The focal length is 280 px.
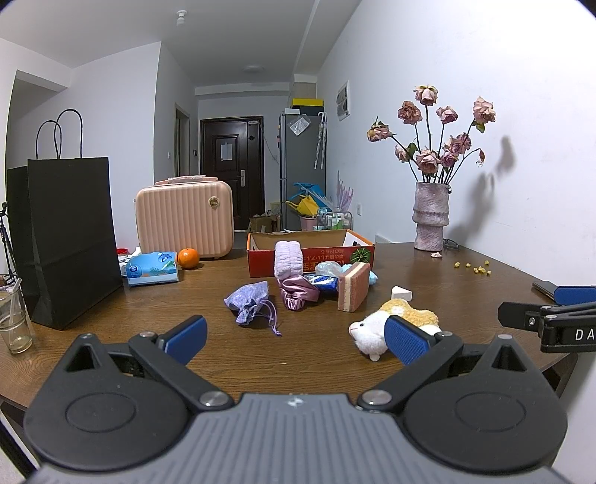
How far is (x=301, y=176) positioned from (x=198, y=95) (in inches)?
107.34

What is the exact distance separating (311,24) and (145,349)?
3.08 m

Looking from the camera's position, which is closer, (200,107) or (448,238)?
(448,238)

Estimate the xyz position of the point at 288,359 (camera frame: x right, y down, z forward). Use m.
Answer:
(-0.012, 0.154, 0.369)

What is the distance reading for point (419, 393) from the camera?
5.8 cm

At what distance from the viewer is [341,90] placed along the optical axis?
243.4cm

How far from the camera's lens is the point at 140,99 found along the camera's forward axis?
7.865 feet

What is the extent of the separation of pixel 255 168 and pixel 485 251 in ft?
14.97

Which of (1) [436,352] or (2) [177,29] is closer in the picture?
(1) [436,352]

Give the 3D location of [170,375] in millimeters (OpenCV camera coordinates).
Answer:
(-35, 35, 67)

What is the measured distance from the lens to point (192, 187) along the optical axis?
2.506ft

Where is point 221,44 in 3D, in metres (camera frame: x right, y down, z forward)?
(-0.926, -2.506, 2.635)

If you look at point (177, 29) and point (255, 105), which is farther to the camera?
point (255, 105)

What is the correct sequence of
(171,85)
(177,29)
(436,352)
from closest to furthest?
(436,352) → (177,29) → (171,85)

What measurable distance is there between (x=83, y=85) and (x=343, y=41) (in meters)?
3.06

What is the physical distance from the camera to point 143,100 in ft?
7.91

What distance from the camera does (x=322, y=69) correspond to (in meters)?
3.20

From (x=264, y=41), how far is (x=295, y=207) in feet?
6.96

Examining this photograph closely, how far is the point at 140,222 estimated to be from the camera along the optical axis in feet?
2.49

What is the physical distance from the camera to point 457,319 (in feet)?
1.47

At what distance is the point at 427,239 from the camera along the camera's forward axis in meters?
0.90

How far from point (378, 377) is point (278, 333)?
176 millimetres

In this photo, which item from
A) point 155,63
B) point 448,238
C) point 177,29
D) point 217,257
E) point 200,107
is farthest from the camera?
point 200,107
